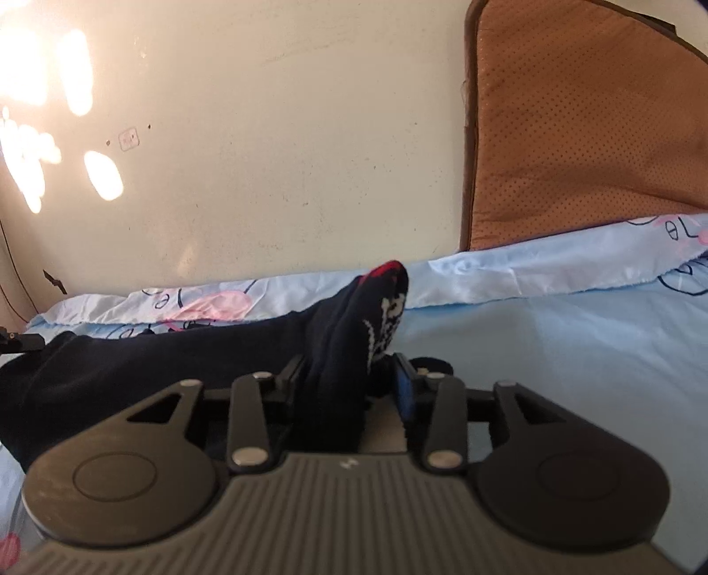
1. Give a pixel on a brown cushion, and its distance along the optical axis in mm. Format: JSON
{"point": [584, 132], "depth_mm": 215}
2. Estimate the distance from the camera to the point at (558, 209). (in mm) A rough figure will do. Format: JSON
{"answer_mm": 267}
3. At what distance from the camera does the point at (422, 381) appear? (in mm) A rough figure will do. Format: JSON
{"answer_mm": 97}
